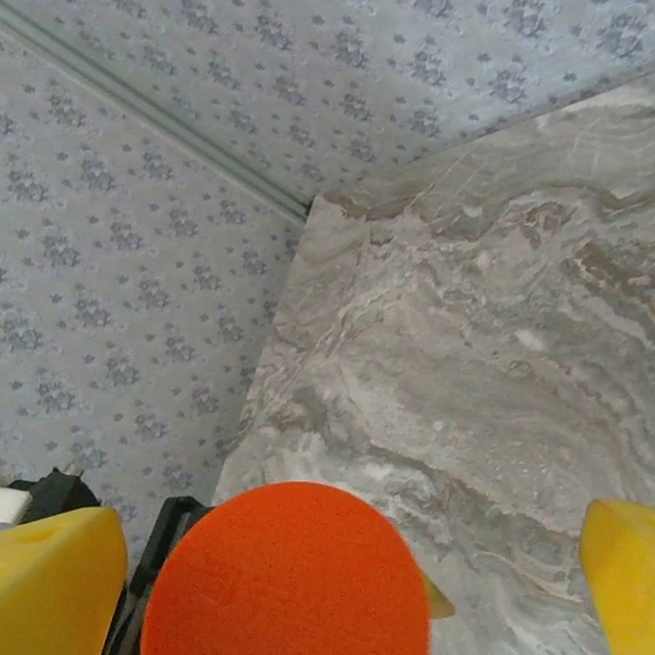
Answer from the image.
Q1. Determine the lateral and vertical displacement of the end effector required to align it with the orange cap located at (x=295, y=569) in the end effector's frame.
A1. The offset is 10 millimetres left and 5 millimetres down.

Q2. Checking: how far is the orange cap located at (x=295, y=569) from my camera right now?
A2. Around 92 millimetres.

